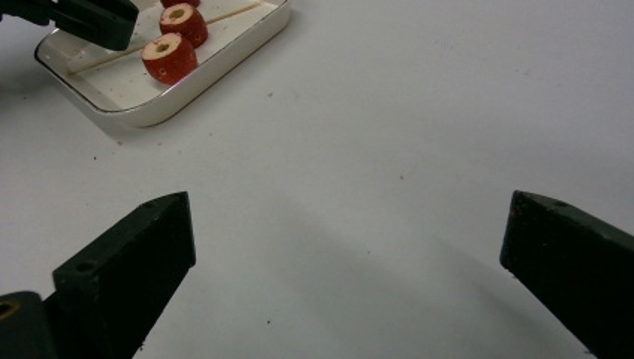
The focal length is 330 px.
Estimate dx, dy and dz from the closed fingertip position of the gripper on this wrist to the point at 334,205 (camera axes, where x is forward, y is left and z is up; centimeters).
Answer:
(2.4, 0.1, -0.5)

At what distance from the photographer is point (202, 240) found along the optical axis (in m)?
0.138

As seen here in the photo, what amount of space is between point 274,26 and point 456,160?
14.3 centimetres

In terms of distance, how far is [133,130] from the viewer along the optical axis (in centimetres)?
18.8

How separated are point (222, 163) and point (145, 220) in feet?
0.297

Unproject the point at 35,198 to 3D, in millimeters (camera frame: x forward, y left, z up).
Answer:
(170, 148, -10)

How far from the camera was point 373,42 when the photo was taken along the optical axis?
0.197 m

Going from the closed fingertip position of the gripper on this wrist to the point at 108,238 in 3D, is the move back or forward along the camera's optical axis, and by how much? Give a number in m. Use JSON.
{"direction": "back", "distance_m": 0.046}

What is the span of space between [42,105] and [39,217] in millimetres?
104

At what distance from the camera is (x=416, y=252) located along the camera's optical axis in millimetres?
119

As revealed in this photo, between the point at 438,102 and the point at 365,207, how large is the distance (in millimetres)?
69

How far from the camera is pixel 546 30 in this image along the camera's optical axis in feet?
0.579

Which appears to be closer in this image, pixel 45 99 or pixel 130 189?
pixel 130 189

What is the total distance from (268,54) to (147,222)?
16.3cm

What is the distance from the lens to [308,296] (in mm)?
117

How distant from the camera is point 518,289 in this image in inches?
4.19

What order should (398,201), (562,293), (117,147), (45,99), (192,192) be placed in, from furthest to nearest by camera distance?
(45,99) → (117,147) → (192,192) → (398,201) → (562,293)

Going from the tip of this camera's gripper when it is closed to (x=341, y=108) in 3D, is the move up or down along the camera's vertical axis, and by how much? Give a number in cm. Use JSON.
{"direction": "up", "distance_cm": 4.3}

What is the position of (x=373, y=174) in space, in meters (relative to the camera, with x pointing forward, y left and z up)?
(0.143, -0.025, 0.002)

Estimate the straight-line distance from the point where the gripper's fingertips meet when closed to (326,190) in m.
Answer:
0.030

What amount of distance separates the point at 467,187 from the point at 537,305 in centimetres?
4.7

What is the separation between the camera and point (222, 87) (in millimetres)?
197

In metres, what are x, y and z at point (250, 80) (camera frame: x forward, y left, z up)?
(0.197, 0.040, 0.060)

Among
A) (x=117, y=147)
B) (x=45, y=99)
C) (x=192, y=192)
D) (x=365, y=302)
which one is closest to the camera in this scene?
(x=365, y=302)

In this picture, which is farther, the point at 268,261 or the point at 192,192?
the point at 192,192

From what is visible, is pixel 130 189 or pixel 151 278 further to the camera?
pixel 130 189

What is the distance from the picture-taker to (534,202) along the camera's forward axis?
0.248 feet
